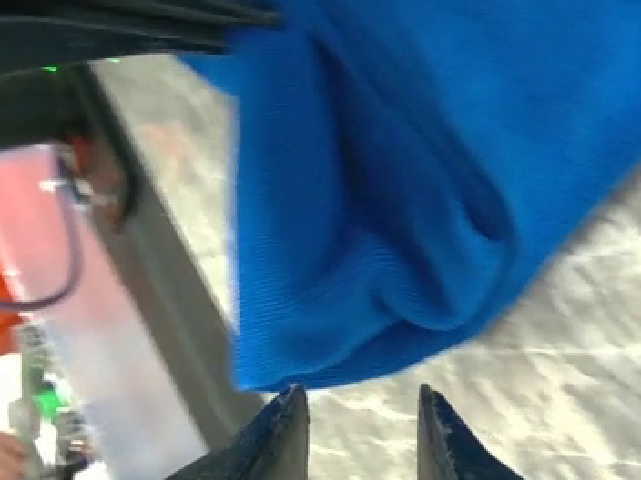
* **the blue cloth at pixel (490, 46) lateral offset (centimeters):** right: 3.3
